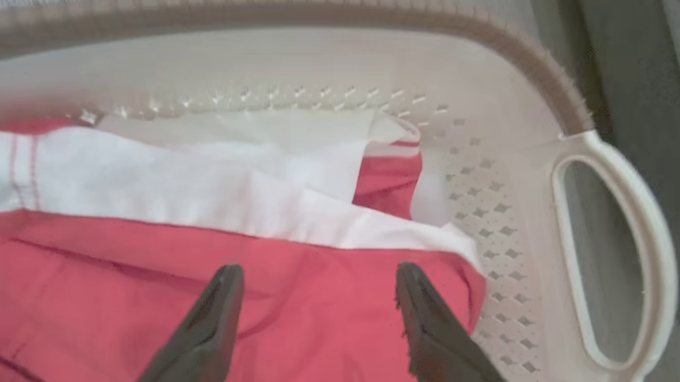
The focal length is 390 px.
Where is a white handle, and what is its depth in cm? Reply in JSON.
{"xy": [578, 361], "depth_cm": 18.9}
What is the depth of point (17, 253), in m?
0.15
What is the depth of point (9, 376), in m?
0.16
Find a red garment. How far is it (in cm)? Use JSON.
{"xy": [60, 296], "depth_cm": 15.9}
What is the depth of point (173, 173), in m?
0.17
